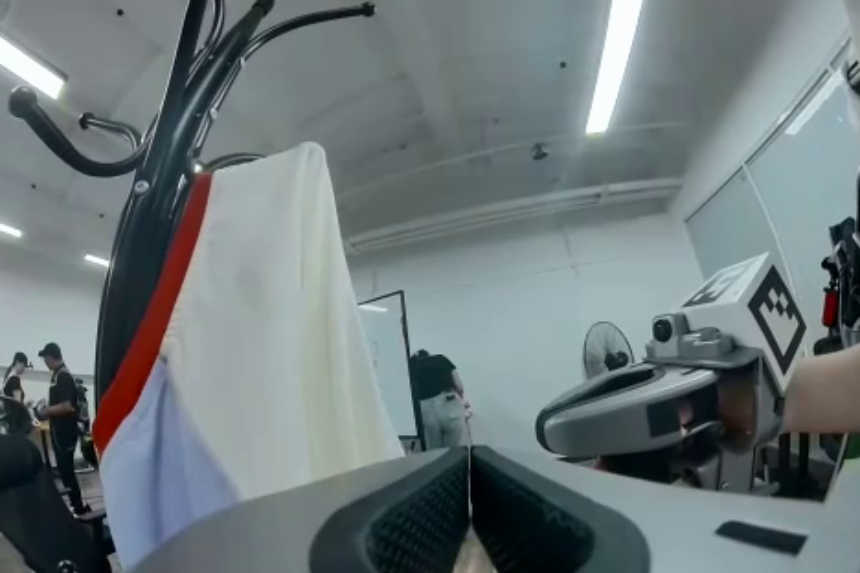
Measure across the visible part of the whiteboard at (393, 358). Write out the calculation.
Actual size ~ 88.9 cm
Edge pixels: (379, 298), (411, 436)
Size in the image = sqrt((411 - 379)**2 + (436 - 298)**2) = 142 px
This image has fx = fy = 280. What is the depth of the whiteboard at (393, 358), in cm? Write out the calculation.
Depth = focal length * actual size / size in the image = 280 * 88.9 / 142 = 175.3 cm
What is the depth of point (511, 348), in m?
3.073
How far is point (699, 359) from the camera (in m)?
0.148
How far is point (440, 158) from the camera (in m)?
3.208
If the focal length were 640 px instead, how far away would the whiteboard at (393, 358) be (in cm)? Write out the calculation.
Depth = focal length * actual size / size in the image = 640 * 88.9 / 142 = 400.7 cm
